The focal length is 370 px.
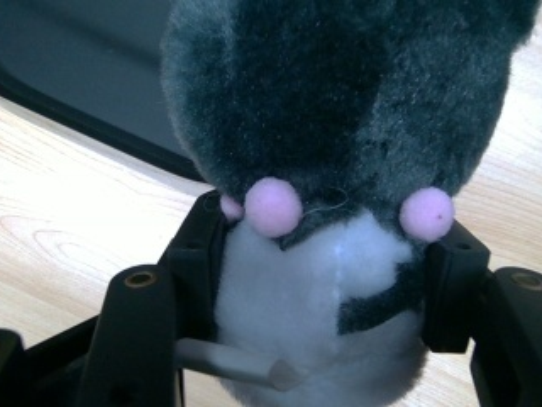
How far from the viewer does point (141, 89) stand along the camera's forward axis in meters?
0.266

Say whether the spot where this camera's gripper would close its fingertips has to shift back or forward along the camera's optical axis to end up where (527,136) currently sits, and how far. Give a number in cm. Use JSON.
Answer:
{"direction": "forward", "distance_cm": 13.6}

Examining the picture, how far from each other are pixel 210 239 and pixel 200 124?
0.082 ft

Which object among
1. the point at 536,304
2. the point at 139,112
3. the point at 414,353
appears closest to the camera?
the point at 536,304

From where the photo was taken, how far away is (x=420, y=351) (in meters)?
0.084

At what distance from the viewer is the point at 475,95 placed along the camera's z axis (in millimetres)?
70

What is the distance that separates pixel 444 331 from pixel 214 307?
5.1cm

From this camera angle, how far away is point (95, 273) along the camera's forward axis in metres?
0.284

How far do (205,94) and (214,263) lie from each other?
3.6 cm

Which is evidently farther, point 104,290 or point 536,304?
point 104,290

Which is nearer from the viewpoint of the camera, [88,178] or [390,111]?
[390,111]

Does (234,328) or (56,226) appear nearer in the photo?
(234,328)

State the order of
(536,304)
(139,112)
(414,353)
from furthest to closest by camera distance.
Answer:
(139,112), (414,353), (536,304)

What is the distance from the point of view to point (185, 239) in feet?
0.263

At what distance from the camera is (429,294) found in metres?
0.081

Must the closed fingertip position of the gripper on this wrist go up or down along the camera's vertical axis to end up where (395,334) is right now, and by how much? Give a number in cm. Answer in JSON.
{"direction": "down", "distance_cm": 2.2}

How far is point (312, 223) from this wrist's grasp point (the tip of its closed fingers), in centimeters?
3.6

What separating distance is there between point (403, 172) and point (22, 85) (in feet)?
0.986

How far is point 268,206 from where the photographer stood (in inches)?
2.82

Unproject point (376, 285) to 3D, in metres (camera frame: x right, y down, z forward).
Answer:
(0.022, 0.017, 0.076)

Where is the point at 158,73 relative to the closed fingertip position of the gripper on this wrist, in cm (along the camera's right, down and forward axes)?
(-9.2, -9.9, 15.2)

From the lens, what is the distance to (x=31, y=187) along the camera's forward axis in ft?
0.925

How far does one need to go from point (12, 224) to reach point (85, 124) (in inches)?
3.86

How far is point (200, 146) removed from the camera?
0.074 m

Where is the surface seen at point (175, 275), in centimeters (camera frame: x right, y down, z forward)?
(-2.0, 1.5, 7.7)

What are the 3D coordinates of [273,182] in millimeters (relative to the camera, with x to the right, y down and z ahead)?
(1, -4, 73)

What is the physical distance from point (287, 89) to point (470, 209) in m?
0.234
